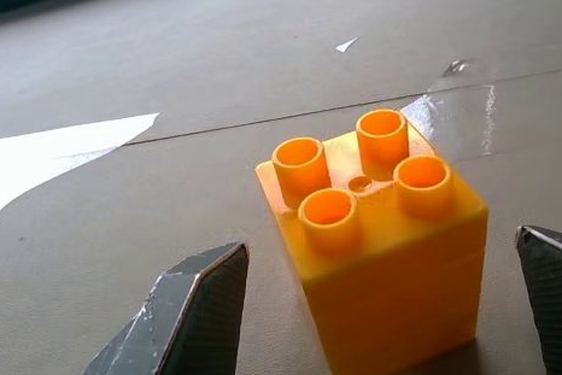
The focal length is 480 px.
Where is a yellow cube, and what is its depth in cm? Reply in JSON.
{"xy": [382, 227], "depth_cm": 8.1}
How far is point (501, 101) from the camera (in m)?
0.172
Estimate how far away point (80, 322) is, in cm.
13.2
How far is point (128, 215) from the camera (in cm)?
16.2
